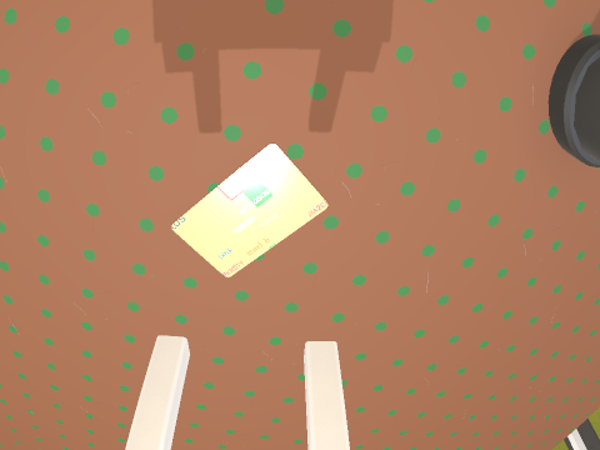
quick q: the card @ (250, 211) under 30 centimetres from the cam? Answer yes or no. yes
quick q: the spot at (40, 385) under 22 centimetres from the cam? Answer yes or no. no
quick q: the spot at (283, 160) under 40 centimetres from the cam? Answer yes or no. yes
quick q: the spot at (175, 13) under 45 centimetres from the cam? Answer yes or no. yes
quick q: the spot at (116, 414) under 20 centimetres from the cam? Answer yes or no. no
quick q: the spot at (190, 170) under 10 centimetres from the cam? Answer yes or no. no
